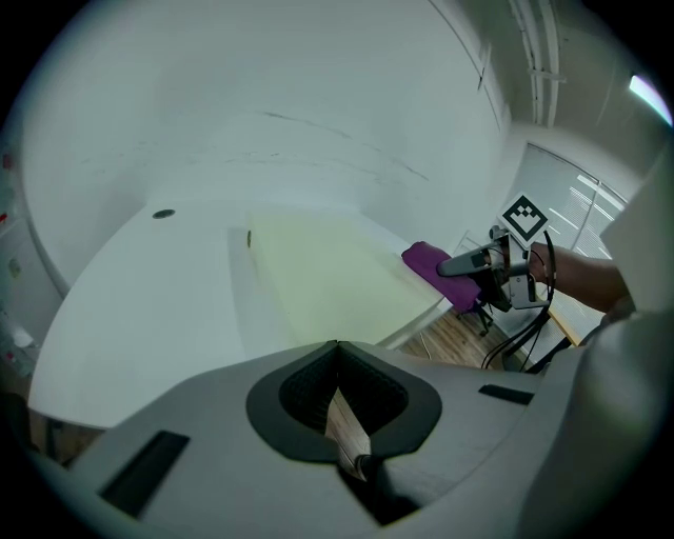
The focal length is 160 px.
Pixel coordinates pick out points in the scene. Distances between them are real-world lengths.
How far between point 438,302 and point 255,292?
28.6 cm

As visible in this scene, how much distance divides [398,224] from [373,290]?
0.978 metres

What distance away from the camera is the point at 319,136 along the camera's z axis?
492 mm

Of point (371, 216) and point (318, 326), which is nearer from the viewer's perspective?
point (318, 326)

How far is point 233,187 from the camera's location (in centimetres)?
45.8

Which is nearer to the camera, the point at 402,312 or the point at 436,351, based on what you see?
the point at 402,312

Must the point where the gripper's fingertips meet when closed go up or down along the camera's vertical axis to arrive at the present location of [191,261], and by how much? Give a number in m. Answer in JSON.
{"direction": "up", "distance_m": 0.063}

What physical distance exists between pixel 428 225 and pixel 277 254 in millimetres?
1409

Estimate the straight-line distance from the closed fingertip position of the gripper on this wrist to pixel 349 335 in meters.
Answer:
0.021

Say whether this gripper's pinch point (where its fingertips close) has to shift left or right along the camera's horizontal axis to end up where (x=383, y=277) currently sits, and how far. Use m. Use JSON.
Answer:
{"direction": "right", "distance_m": 0.059}

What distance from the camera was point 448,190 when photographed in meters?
1.102

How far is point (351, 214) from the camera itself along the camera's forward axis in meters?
0.719

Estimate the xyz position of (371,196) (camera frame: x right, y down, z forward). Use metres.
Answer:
(0.176, -0.373, 0.782)

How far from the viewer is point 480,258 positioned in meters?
0.188

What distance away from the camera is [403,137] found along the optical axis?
644mm

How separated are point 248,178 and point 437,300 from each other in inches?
25.01

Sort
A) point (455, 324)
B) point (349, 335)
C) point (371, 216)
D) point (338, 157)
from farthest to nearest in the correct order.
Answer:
point (455, 324)
point (371, 216)
point (338, 157)
point (349, 335)

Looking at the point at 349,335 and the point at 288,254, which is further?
the point at 288,254

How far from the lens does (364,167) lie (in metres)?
0.664

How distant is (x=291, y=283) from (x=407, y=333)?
0.183m

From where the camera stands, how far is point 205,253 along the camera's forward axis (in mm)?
246

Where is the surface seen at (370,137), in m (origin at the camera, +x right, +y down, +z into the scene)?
(0.143, -0.573, 0.578)

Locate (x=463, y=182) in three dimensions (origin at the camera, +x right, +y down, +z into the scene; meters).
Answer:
(1.189, -0.801, 1.162)

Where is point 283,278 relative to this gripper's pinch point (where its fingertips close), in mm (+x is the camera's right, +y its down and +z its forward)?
(-62, -42, 46)

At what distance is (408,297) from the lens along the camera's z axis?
0.203 metres

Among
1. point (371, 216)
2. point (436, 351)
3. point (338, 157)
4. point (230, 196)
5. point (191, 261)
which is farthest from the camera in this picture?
point (436, 351)

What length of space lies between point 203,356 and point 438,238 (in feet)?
6.098
